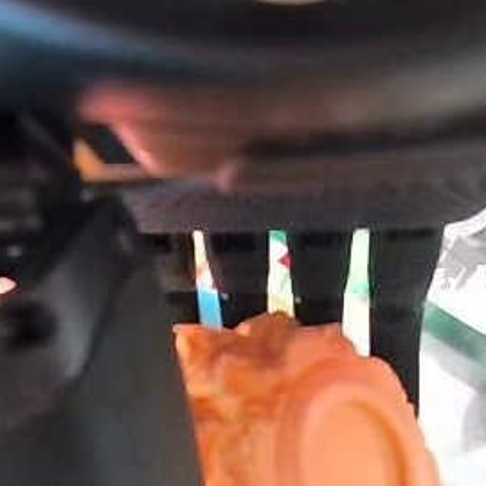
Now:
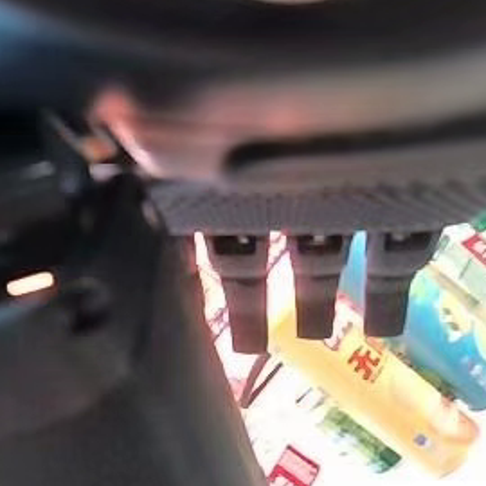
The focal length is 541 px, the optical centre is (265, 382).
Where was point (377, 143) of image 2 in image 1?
on the gripper
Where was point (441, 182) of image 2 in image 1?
on the gripper
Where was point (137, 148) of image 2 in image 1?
on the gripper
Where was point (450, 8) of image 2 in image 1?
on the gripper
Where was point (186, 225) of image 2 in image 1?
on the gripper
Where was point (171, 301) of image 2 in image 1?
on the gripper
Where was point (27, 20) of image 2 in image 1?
on the gripper
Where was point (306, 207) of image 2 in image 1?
on the gripper
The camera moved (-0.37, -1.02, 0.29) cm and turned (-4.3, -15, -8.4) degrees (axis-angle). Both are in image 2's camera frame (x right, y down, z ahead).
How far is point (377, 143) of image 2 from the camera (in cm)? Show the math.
Match in image 1: it moves with the camera, so can't triangulate
Depth by eye ≈ 5.1 cm
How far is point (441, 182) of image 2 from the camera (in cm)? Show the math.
Match in image 1: it moves with the camera, so can't triangulate
Depth by eye ≈ 6.0 cm
